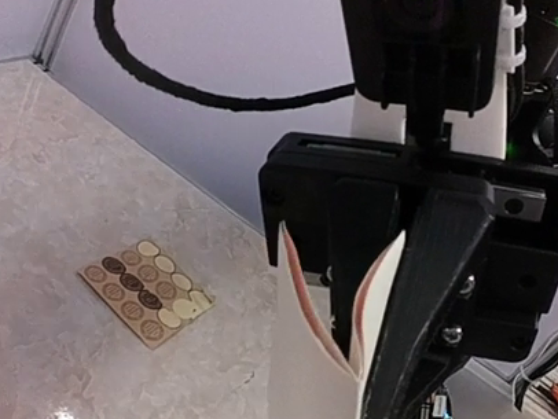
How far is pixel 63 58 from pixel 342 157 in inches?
32.93

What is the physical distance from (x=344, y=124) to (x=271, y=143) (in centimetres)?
11.6

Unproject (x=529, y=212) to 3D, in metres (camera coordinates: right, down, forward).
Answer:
(0.077, 0.000, 0.136)

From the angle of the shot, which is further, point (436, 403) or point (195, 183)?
point (195, 183)

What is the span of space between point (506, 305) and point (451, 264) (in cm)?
4.9

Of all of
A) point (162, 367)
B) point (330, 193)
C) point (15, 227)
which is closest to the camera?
point (330, 193)

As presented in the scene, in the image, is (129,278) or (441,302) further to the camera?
(129,278)

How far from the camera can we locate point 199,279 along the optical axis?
55.7 cm

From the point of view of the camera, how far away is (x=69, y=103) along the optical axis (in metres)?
0.710

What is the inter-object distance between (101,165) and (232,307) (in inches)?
10.50

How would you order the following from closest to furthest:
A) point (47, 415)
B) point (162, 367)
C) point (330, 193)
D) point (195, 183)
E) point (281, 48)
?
point (330, 193) < point (47, 415) < point (162, 367) < point (281, 48) < point (195, 183)

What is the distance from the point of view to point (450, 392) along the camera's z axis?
2.026 ft

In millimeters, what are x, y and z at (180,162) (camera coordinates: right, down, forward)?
(-163, -78, 796)

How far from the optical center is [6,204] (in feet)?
1.575

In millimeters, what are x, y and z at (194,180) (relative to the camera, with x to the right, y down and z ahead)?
(-138, -48, 785)

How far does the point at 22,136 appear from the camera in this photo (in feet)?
1.913

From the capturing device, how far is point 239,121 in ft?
2.427

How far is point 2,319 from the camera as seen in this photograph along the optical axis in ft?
1.223

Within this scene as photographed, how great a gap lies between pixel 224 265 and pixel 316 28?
0.353m

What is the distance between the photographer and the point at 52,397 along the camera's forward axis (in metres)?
0.345

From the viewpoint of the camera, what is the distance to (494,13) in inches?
3.55

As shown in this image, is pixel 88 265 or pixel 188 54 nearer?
pixel 88 265

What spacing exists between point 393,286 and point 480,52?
0.191 ft
